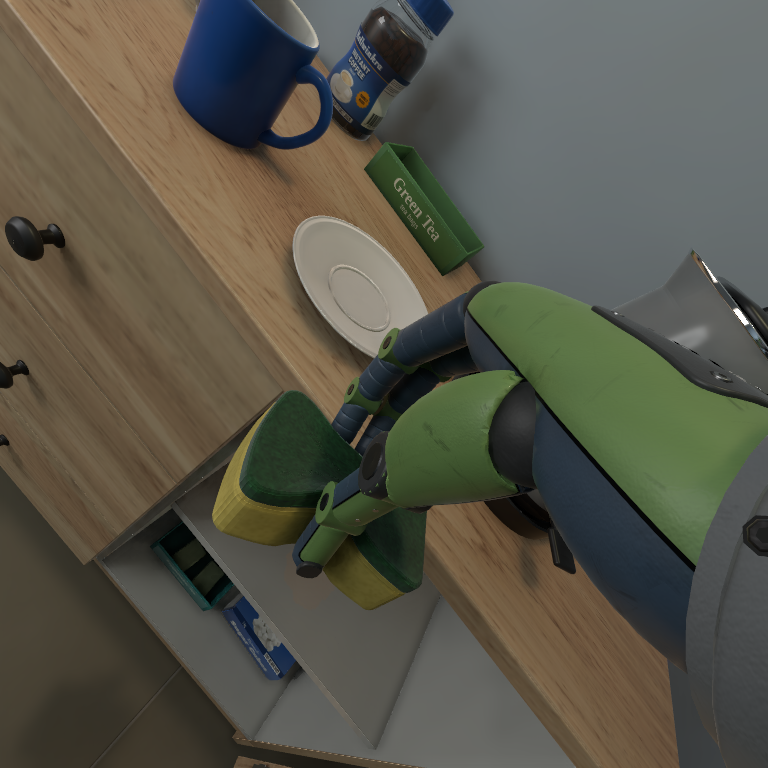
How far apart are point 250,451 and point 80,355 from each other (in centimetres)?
36.7

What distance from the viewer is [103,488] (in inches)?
20.85

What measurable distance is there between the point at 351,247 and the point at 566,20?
0.374m

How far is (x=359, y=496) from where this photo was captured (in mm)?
135

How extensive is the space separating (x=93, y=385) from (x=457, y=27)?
1.959ft

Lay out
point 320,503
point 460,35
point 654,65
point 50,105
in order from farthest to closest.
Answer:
point 460,35 → point 654,65 → point 50,105 → point 320,503

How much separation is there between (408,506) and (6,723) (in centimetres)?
91.6

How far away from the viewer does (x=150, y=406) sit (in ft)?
1.286

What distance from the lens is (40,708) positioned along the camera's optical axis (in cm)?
65.3

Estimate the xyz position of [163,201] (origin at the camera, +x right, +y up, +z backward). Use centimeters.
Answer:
(-14.2, 11.8, -26.1)

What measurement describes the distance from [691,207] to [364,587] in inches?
21.56

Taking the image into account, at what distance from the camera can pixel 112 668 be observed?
0.730m

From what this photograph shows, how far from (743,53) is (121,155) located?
22.58 inches

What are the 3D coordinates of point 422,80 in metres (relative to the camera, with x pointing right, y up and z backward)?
(0.051, 0.403, -0.536)

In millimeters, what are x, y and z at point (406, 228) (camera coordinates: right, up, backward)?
(28, 195, -505)

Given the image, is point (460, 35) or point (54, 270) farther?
point (460, 35)

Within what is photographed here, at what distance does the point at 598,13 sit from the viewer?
435 mm

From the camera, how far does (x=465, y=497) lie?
3.74 inches

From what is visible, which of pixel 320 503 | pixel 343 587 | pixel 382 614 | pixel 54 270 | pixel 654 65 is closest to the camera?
pixel 320 503

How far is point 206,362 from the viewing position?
325 mm

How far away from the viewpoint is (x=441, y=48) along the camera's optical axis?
0.512 m

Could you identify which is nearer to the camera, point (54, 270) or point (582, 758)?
point (582, 758)

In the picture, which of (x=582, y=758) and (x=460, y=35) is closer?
(x=582, y=758)
